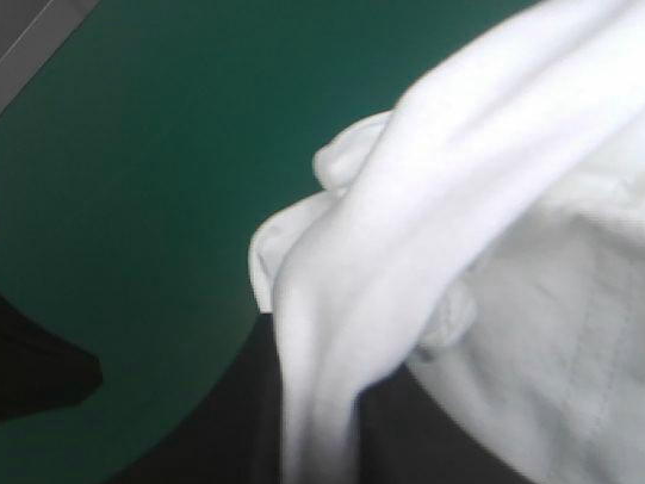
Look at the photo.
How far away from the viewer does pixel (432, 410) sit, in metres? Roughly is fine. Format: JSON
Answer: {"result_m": 0.09}
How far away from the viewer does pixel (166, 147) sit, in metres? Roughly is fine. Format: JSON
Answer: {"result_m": 0.43}
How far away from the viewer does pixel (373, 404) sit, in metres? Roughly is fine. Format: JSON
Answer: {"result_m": 0.09}
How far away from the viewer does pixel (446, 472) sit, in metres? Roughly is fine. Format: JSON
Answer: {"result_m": 0.07}
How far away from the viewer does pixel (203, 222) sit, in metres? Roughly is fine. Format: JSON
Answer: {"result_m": 0.39}
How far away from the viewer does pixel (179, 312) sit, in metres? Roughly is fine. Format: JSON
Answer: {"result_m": 0.37}
